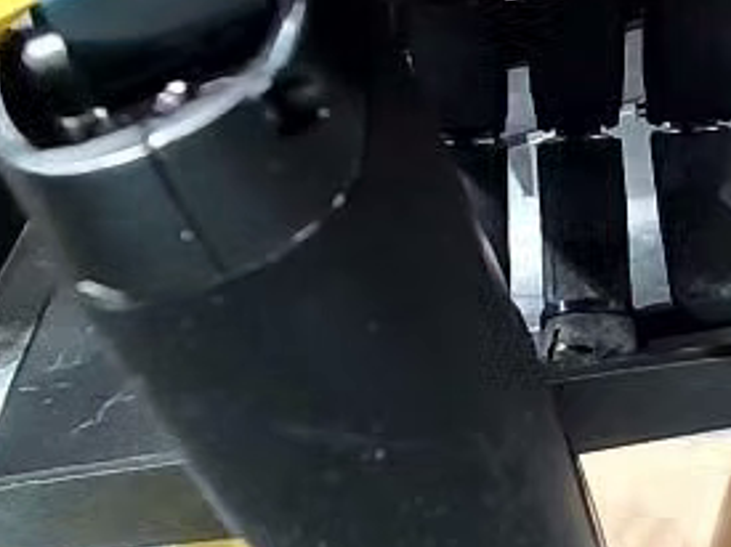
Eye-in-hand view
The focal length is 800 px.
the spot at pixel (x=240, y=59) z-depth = 0.06 m.
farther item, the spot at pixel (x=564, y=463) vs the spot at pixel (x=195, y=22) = The spot at pixel (x=564, y=463).
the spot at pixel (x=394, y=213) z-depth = 0.07 m.
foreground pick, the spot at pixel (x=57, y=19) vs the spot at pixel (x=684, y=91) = The spot at pixel (x=57, y=19).
